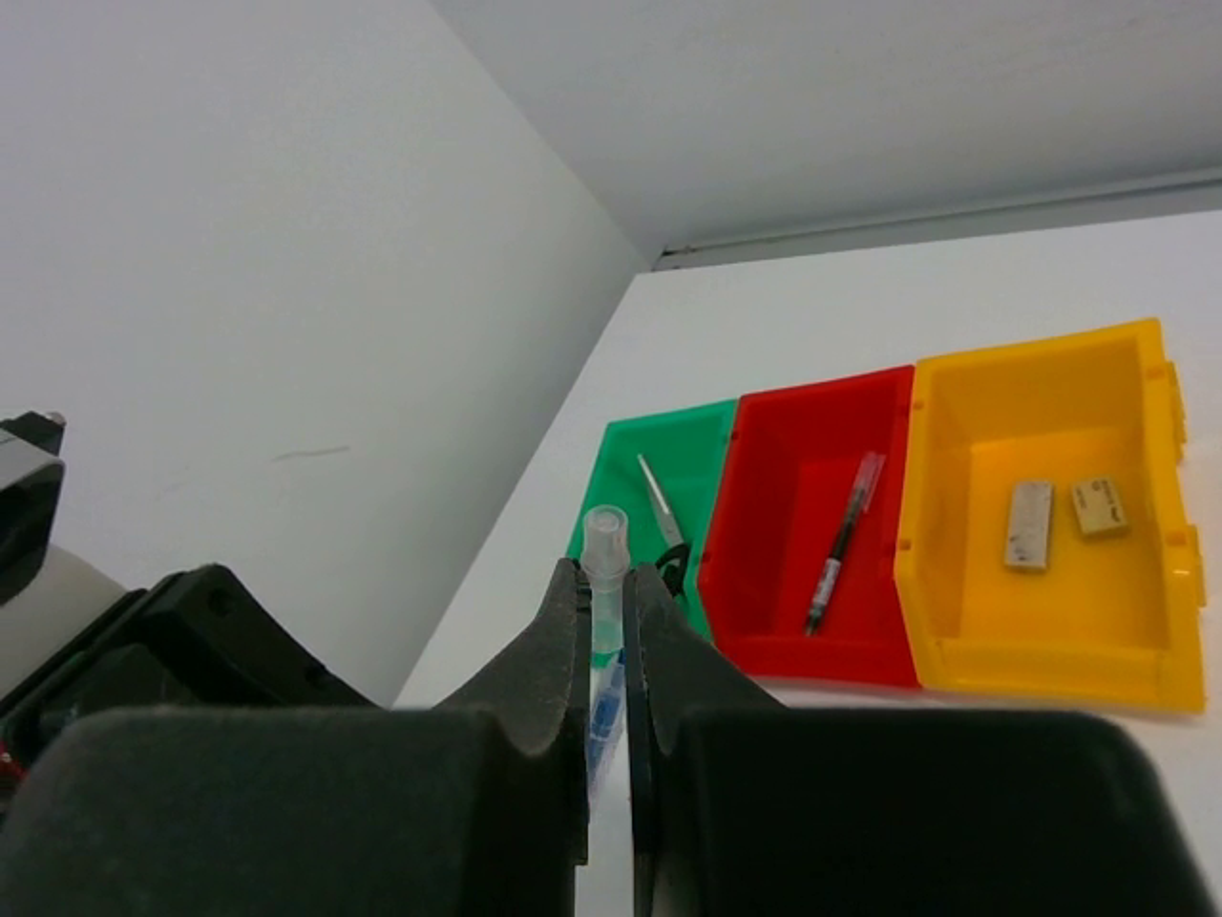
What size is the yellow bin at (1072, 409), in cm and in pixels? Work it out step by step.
Real size ~ 18.4 cm
Opposite edges: (1022, 344), (1063, 697)
Size in the image = sqrt((1063 - 1022)**2 + (697 - 344)**2) = 355 px
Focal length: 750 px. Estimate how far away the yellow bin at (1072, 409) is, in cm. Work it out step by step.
Depth = focal length * real size / size in the image = 750 * 18.4 / 355 = 38.9 cm
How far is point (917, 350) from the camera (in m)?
0.550
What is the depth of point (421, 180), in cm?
76.4
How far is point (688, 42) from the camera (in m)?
0.644
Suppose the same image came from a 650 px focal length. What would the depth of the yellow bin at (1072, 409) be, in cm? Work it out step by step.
Depth = focal length * real size / size in the image = 650 * 18.4 / 355 = 33.7 cm
